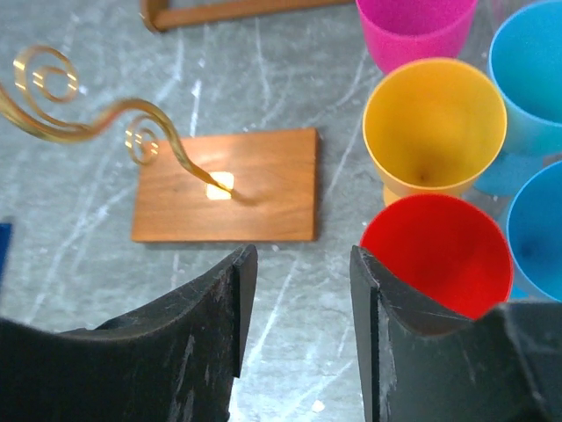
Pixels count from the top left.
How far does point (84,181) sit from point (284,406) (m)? 0.367m
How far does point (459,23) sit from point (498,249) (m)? 0.143m
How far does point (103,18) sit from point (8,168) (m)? 0.247m
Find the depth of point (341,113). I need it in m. 0.416m
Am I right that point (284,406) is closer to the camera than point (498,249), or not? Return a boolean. False
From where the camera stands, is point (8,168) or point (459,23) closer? Point (459,23)
